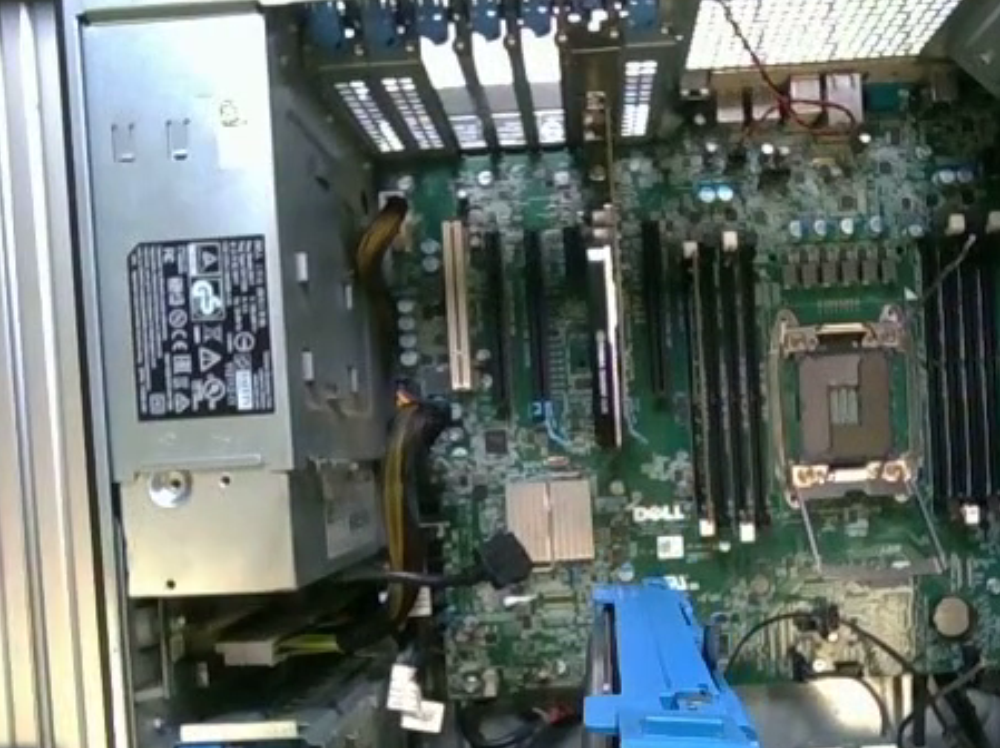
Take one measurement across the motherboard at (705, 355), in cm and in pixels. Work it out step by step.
Real span ≈ 27.4 cm
Opposite edges: (688, 125), (728, 645)
Apparent span = √((728 - 688)² + (645 - 125)²) = 522 px
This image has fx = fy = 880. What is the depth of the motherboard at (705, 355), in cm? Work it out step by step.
Distance = focal length × real span / apparent span = 880 × 27.4 / 522 = 46.2 cm
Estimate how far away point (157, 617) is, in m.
0.345
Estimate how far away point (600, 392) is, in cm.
39.2
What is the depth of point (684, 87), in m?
0.433
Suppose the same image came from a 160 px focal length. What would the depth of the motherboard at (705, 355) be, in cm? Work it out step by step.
Distance = focal length × real span / apparent span = 160 × 27.4 / 522 = 8.4 cm
